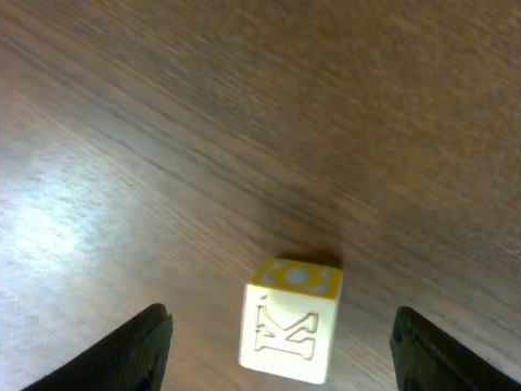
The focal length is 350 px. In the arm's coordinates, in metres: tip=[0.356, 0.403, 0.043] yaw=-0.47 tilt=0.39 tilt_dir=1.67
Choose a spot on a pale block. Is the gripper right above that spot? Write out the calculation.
Pale block: pixel (293, 289)
Going straight down, the gripper lands at: (291, 296)
Offset right in the image ~ 0.000 m
Offset up in the image ~ 0.002 m
Image right, in the arm's axes = (cos(yaw), sin(yaw)) = (cos(-0.47), sin(-0.47)) = (0.892, -0.453)
Image up, in the arm's axes = (-sin(yaw), cos(yaw)) = (0.453, 0.892)
Move = offset right * image right + offset up * image up = 0.000 * (0.892, -0.453) + 0.002 * (0.453, 0.892) = (0.001, 0.002) m
Goal = tip + move = (0.356, 0.403) + (0.001, 0.002) = (0.357, 0.405) m
Length of the move = sqrt(0.001**2 + 0.002**2) = 0.002 m
Lined up (within 0.02 m)? 0.002 < 0.02, so yes
